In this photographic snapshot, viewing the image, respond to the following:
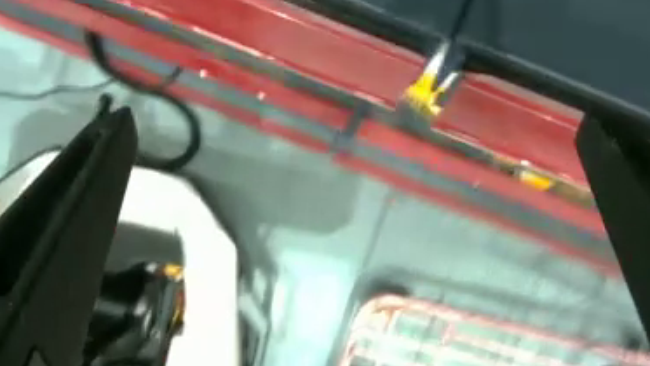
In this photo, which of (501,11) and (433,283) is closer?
(501,11)

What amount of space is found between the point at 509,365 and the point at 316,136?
59.1cm

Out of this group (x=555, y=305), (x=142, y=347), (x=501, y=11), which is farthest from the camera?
(x=555, y=305)

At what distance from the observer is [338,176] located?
1.132 metres

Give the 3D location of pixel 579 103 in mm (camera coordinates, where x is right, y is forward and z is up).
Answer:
(97, 221, 30)

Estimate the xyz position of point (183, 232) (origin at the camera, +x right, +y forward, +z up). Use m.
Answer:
(-0.232, 0.937, -0.082)

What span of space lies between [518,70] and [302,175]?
91.9 centimetres

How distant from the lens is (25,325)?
7.9cm

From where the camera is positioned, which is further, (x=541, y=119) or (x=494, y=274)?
(x=494, y=274)

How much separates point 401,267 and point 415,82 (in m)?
0.980

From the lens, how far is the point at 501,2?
216mm

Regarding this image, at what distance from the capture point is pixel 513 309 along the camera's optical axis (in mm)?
1196

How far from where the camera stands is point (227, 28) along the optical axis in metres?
0.231

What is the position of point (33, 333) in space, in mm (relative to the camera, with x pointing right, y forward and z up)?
(-42, 83, -22)

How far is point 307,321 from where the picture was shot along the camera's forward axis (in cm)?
119.7

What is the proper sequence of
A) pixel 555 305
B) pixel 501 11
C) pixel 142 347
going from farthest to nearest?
pixel 555 305
pixel 142 347
pixel 501 11

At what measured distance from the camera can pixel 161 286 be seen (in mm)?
1013

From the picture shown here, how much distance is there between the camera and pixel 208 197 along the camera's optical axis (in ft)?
3.721

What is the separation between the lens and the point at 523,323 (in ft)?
3.948

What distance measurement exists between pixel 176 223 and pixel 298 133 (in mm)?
305

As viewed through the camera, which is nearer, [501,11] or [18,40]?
[501,11]

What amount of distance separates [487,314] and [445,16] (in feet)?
3.531

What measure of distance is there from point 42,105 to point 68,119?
0.186ft
